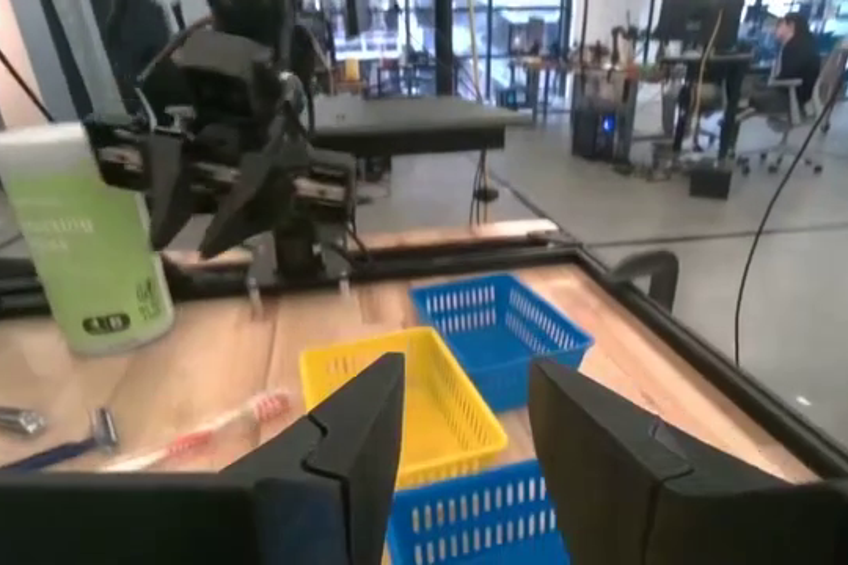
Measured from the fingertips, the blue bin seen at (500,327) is 43.1 centimeters away.
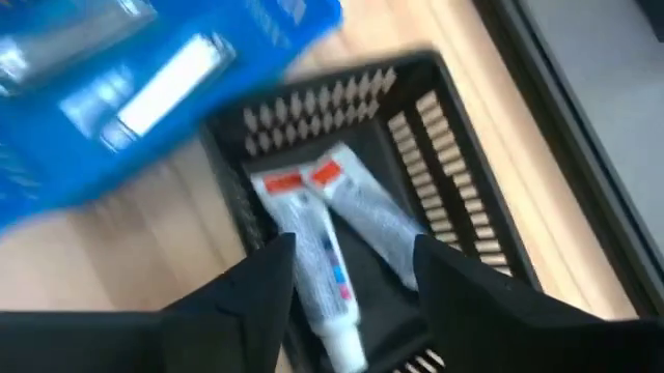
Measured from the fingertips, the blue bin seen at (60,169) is 14.1 centimeters away.
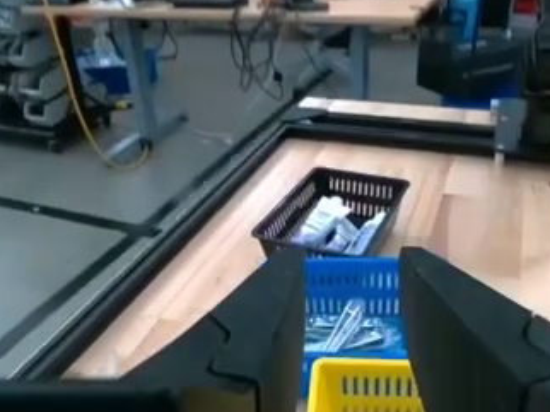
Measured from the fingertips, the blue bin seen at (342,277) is 37.1 centimeters away.
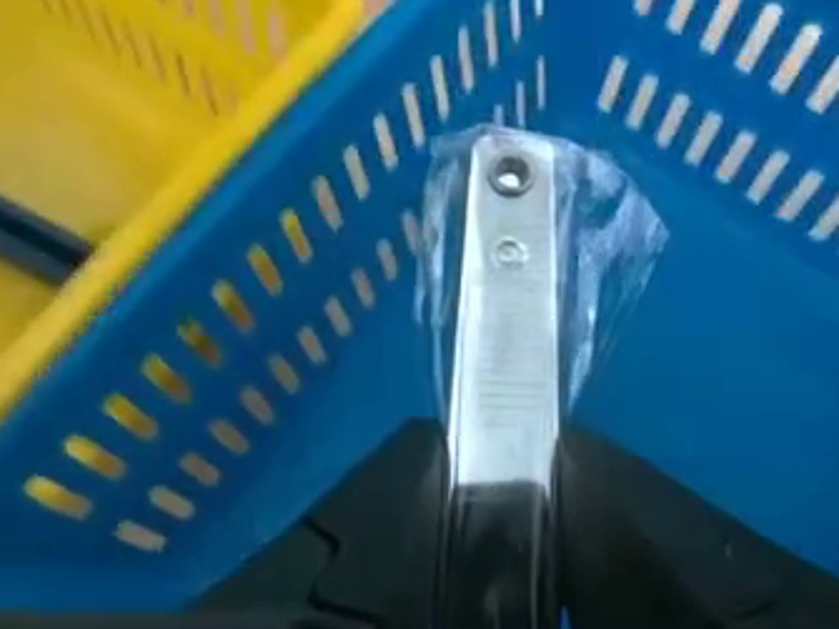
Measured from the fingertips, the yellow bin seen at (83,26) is 13.2 centimeters away.
